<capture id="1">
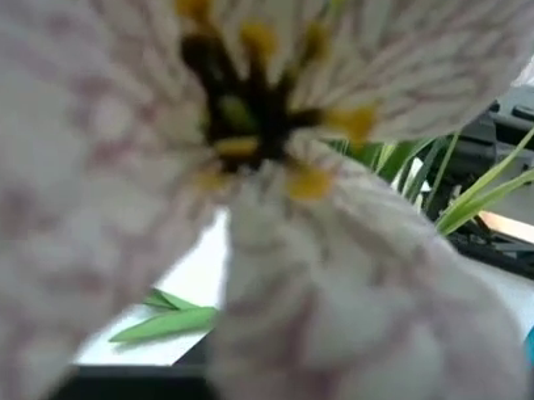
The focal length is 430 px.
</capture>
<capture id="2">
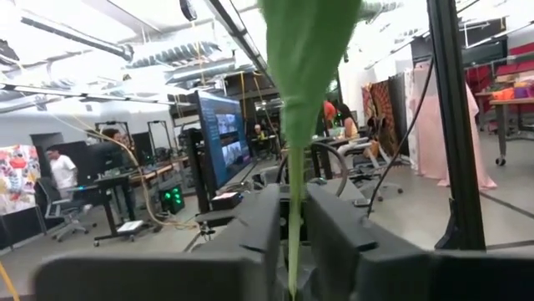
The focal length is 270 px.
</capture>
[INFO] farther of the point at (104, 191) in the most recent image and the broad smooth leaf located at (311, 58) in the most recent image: the point at (104, 191) in the most recent image
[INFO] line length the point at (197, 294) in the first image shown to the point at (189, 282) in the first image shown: 17mm
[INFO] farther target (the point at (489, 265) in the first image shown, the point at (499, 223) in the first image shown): the point at (499, 223) in the first image shown
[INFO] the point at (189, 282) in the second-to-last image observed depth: 408mm
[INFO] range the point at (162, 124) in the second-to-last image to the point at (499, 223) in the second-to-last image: 679mm
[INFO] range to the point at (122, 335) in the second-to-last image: 331mm
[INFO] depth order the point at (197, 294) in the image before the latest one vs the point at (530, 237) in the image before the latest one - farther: the point at (530, 237) in the image before the latest one
